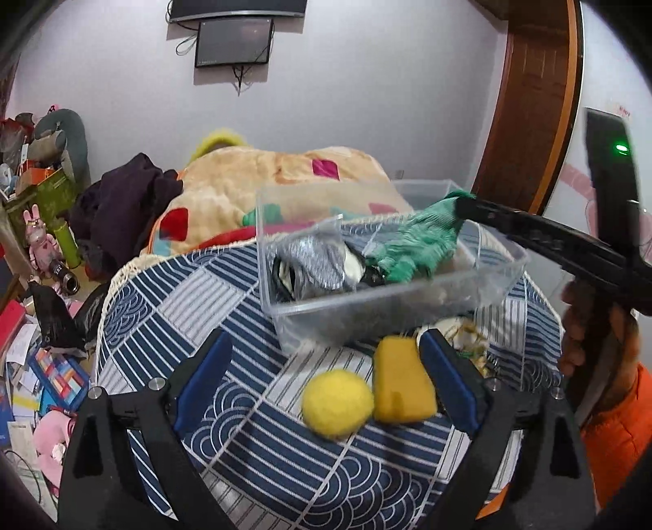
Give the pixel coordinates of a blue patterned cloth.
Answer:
(203,301)

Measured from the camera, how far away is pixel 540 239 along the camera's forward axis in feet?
0.29

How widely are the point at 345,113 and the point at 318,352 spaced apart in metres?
1.53

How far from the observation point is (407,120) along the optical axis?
1.48 metres

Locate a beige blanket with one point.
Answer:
[261, 184]

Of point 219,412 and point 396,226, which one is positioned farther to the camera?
point 396,226

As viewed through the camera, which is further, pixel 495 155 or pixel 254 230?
pixel 495 155

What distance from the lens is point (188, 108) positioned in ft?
3.33

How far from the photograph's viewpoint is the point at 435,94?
1.39 m

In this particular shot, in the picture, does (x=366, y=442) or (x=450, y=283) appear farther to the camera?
(x=450, y=283)

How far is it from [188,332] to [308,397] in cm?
12.9

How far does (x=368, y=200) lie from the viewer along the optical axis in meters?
0.30

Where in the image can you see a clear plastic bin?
(390,294)

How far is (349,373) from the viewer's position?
6.05 inches

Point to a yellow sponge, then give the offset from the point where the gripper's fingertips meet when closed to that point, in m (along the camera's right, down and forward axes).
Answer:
(401,383), offset (0.051, 0.046, 0.021)

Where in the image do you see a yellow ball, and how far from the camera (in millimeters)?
(337, 403), 135 millimeters

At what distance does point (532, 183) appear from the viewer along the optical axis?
4.481ft

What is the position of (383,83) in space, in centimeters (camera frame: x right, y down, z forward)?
(36.5, -114.9, 126.3)

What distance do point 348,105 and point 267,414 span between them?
5.240 ft

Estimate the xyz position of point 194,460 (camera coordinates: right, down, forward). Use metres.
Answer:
(-0.095, 0.142, 0.120)

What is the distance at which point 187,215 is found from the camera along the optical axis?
0.51 metres

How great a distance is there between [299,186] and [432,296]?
0.17 meters
